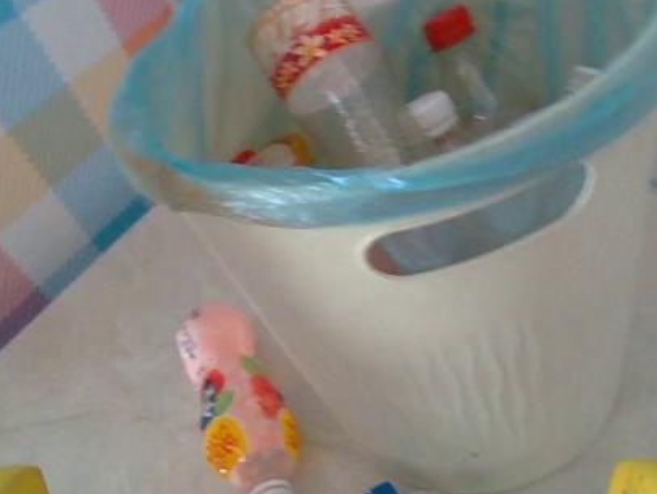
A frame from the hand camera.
Prompt: Give a pixel on a pink bottle, and its distance along the optical axis in centimeters. Not visible? Then just say can't see it.
Response: [234, 393], 46.6 cm

Prompt: Pixel [91, 263] from pixel [622, 255], distance?
Response: I'd say 68.7 cm.

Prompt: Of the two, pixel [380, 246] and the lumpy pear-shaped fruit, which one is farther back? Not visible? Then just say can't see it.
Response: can't see it

